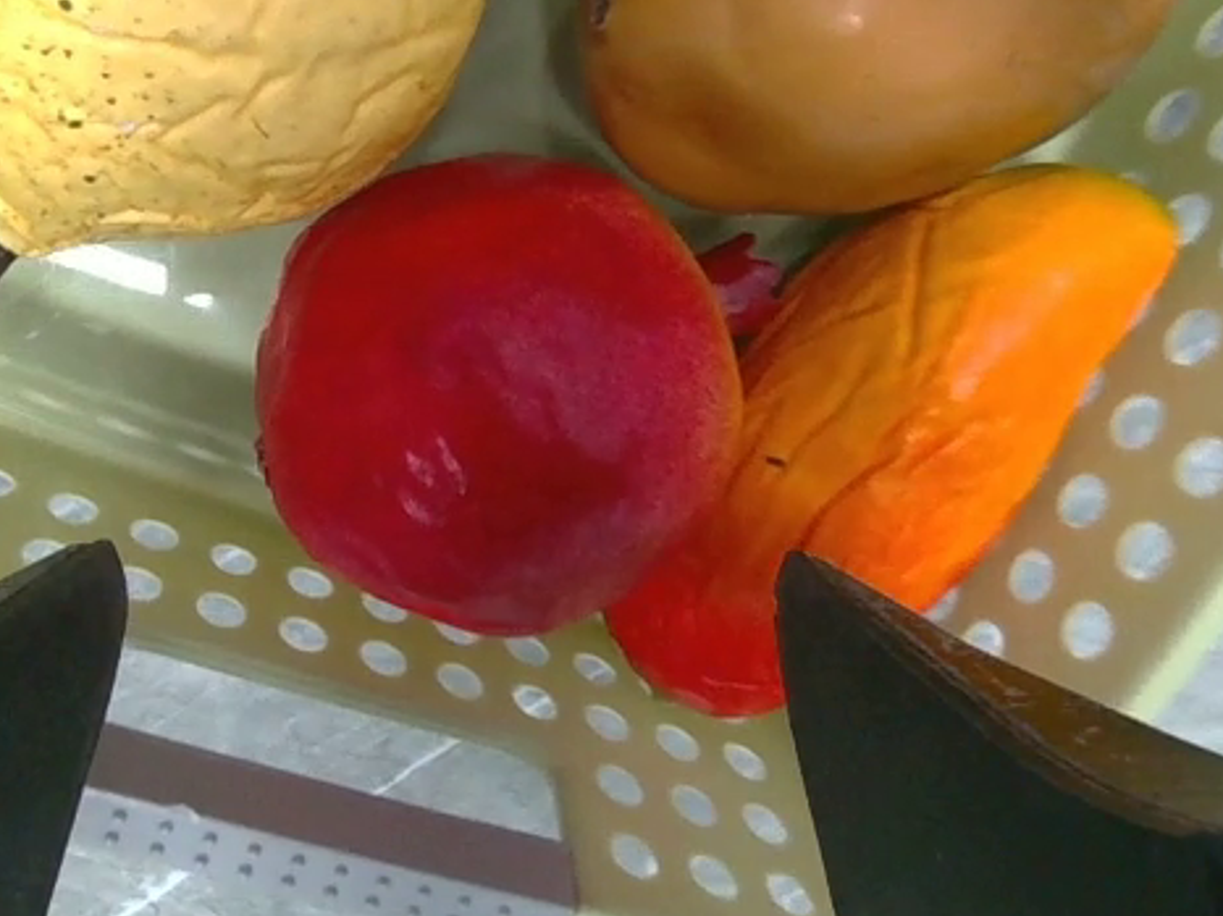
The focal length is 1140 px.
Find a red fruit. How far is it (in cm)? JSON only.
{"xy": [499, 395], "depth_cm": 14.6}
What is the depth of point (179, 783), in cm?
15.8
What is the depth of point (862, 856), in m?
0.114
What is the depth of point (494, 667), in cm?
20.9
